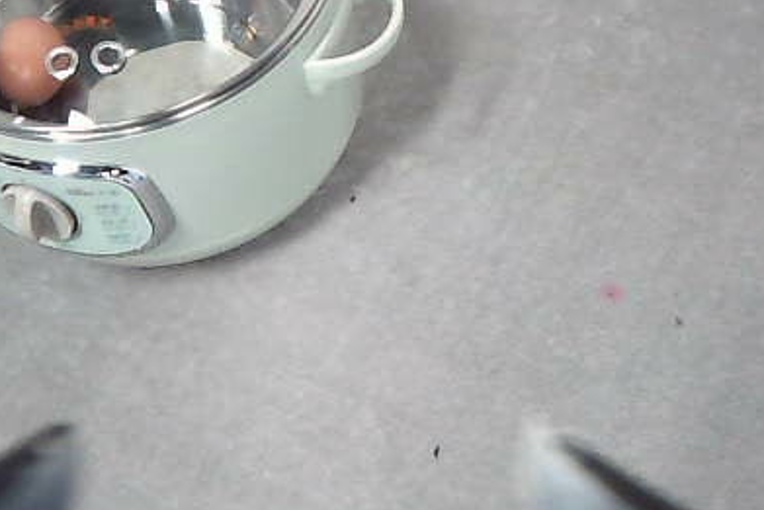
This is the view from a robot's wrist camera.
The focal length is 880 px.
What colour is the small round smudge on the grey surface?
Pink

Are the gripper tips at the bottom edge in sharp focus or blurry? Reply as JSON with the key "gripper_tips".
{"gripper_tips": "blurry"}

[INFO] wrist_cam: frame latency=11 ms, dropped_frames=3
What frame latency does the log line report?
11 ms

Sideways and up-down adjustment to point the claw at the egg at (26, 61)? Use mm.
163 mm left / 5 mm up

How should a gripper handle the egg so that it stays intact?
Gently, with light grip force

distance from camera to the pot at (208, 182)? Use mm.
440 mm

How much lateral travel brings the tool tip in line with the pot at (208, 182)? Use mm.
55 mm left

